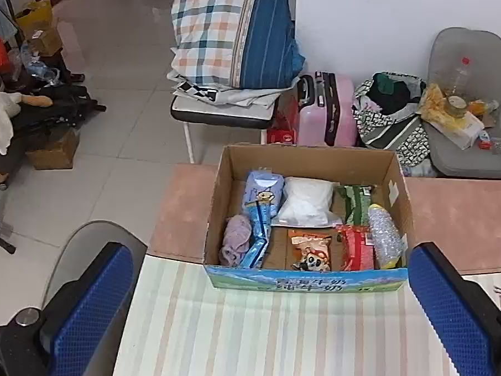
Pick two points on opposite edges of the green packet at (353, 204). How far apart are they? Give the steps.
Real size ≈ 7.6 cm
Endpoints: (352, 225), (355, 184)
Size in the image = √((355 − 352)² + (225 − 184)²) = 41 px
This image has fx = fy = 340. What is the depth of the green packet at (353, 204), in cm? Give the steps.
Depth = focal length × real size ÷ size in the image = 340 × 7.6 ÷ 41 = 63.0 cm
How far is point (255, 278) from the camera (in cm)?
47.7
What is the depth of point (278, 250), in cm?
58.1
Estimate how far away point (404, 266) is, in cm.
50.3
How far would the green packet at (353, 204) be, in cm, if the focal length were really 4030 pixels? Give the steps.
Depth = focal length × real size ÷ size in the image = 4030 × 7.6 ÷ 41 = 747.0 cm
